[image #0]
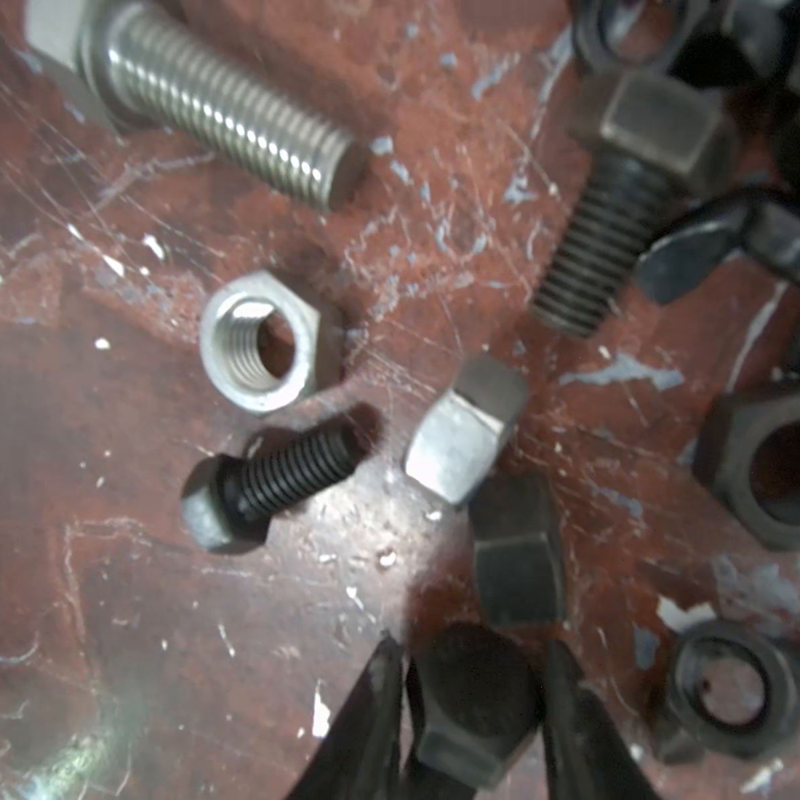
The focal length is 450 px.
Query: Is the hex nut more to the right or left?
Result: left
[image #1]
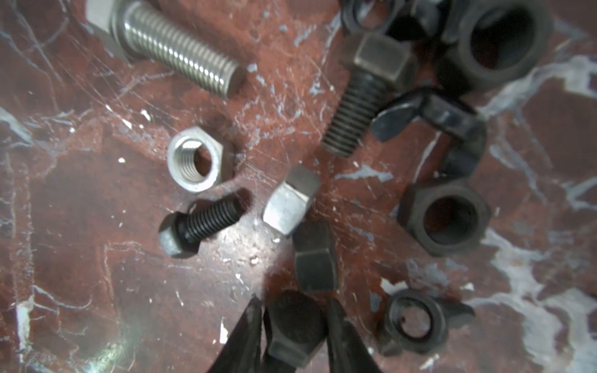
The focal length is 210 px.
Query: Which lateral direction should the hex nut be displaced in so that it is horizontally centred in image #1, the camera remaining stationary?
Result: right
